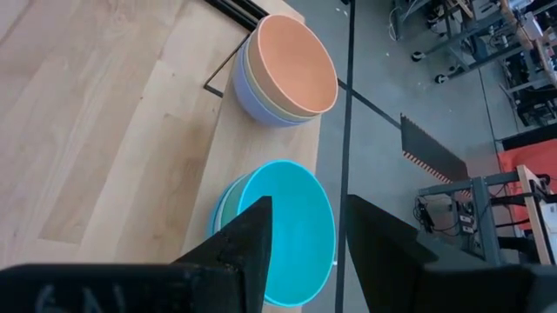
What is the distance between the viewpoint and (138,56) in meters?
0.521

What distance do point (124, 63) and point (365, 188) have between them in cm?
197.6

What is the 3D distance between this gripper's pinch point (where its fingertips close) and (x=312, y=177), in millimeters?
231

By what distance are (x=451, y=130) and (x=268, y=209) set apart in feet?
13.380

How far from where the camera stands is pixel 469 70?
3.530 meters

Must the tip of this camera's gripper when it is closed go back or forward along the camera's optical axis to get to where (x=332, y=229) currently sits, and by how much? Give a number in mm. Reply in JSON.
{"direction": "forward", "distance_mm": 249}

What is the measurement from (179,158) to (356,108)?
6.997 feet

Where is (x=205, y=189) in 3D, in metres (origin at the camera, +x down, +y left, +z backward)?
(0.041, 0.098, -0.375)

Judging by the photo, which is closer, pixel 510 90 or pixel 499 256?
pixel 499 256

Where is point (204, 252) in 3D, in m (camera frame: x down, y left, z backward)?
(0.021, 0.017, -0.063)

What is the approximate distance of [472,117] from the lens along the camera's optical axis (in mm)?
4131

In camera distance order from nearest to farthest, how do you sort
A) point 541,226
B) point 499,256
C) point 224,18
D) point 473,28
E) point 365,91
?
point 224,18
point 541,226
point 499,256
point 365,91
point 473,28

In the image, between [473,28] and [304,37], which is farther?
[473,28]

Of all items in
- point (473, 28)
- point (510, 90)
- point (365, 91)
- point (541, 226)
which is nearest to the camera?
point (541, 226)

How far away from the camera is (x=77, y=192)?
16.18 inches

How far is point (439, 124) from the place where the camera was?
3377 mm

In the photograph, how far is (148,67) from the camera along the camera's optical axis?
1.727ft

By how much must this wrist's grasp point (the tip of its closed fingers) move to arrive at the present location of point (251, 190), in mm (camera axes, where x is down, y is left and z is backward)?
(18, 43, -222)

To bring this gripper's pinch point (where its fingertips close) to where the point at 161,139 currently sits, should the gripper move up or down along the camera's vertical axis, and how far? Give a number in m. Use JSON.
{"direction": "up", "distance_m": 0.054}

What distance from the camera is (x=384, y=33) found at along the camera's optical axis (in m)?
3.172

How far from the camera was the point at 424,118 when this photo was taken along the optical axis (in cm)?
316.4

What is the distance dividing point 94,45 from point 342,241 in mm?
1762

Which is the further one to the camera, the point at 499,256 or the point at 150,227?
the point at 499,256

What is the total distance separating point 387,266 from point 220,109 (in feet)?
1.257

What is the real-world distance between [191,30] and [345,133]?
1.773 m

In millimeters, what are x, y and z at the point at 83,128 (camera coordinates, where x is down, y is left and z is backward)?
(-49, 307, -437)

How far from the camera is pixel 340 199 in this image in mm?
1993
